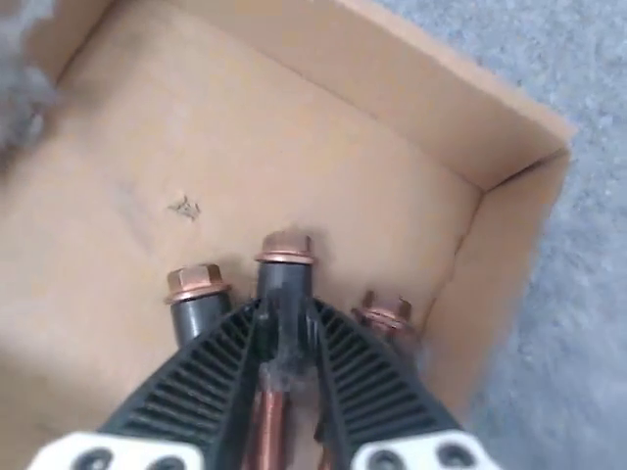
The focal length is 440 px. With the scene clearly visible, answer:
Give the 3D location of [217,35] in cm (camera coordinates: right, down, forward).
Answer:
(-3.6, -7.8, 17.7)

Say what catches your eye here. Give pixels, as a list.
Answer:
- black cylindrical sleeve [285,284]
- copper hex-head bolt [285,248]
- shallow brown cardboard box [421,109]

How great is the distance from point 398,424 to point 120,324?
0.11m

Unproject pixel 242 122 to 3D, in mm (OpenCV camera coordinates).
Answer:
(-26, -42, 173)

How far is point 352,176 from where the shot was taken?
0.18 meters

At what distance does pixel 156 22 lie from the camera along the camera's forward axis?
175mm

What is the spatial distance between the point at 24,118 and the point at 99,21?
0.156 feet

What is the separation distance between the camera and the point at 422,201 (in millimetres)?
178

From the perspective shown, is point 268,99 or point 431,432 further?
point 268,99

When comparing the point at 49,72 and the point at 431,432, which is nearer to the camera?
the point at 431,432

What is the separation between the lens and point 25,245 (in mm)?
154

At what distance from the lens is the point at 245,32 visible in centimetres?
17.2

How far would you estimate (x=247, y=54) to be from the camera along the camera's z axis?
17.8 cm

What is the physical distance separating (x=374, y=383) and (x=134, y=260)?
10.3 cm

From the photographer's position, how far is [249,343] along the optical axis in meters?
0.11

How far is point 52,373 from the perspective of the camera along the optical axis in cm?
14.8

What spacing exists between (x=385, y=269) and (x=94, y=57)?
0.451 ft
